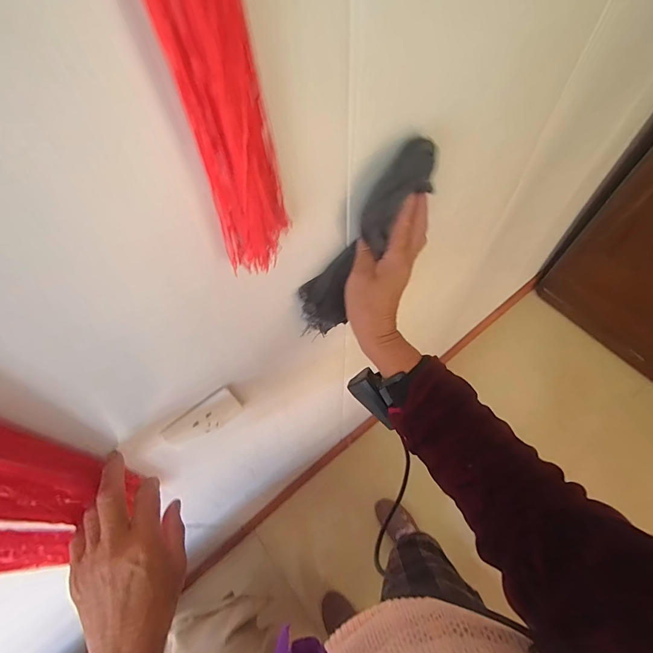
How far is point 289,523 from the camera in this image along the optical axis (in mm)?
2012

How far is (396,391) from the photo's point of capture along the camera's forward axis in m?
0.356

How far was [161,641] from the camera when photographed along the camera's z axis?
28.9cm

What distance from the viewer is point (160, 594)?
297mm

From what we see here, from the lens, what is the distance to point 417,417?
1.156ft

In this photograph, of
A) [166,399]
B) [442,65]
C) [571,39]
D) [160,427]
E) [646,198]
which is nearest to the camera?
[166,399]

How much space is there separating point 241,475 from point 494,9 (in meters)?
0.868

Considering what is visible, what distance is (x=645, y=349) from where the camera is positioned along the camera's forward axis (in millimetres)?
1315

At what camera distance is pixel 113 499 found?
1.027ft

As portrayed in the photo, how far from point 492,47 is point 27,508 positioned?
0.786 meters

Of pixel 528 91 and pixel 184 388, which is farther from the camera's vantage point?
pixel 528 91

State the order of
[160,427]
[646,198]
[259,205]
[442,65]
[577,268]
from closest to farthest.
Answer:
[259,205] → [160,427] → [442,65] → [646,198] → [577,268]

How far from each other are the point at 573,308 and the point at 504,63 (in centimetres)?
118.9

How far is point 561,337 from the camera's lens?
1.530 metres

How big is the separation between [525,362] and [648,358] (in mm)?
402

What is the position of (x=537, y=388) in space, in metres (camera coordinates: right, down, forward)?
(0.888, 0.260, 1.547)

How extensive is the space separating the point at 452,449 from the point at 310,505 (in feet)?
6.411

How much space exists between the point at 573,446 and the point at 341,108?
1.670 metres

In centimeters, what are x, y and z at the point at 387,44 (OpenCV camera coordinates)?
(10.5, -48.8, 63.7)

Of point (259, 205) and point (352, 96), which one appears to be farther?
point (352, 96)

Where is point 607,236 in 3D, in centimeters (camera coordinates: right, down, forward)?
(88.4, -28.4, 115.6)

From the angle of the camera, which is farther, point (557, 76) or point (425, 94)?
point (425, 94)

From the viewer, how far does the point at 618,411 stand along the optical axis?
1417 mm
